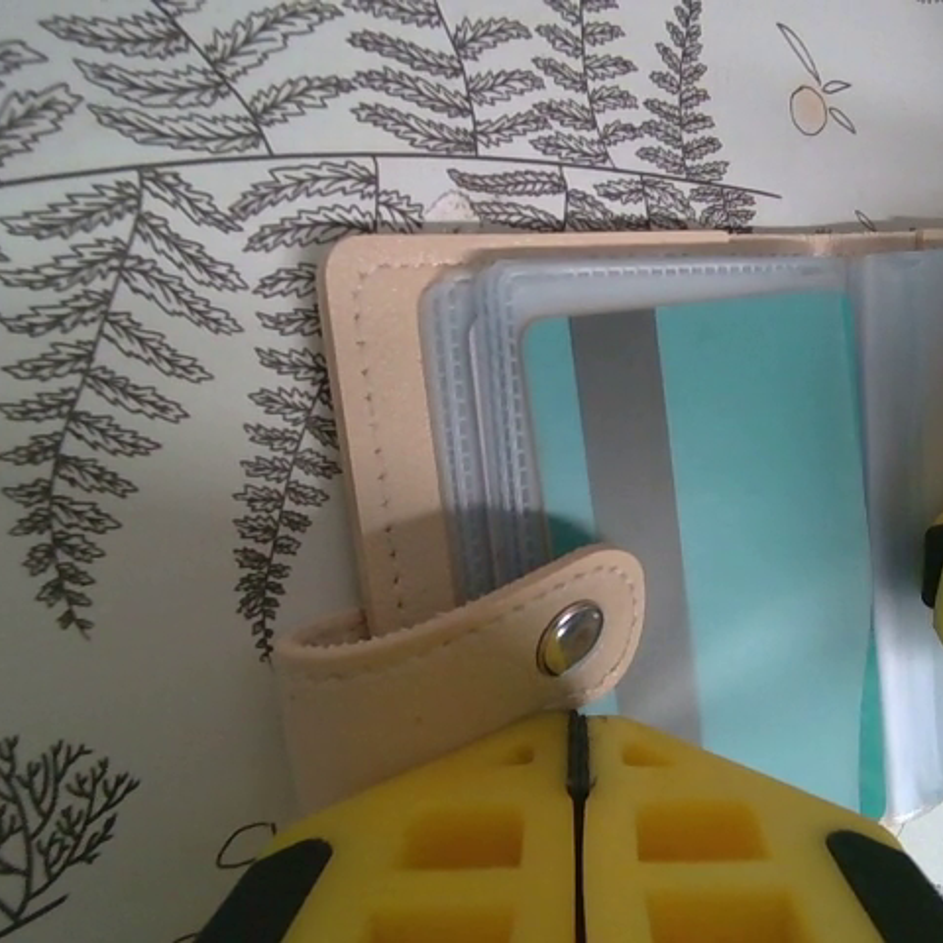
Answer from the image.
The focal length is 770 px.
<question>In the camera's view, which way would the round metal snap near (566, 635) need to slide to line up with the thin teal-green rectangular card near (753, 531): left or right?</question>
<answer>Right</answer>
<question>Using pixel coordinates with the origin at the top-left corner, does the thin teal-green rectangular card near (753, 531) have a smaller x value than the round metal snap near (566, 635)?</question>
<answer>No</answer>
